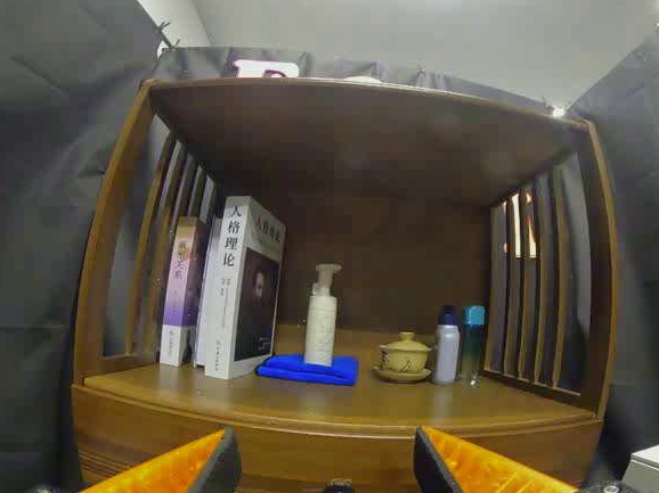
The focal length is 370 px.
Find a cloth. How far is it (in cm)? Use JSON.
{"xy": [283, 367], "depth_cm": 50.2}
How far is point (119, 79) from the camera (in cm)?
101.9
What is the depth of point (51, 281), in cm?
80.8
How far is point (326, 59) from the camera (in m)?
1.431
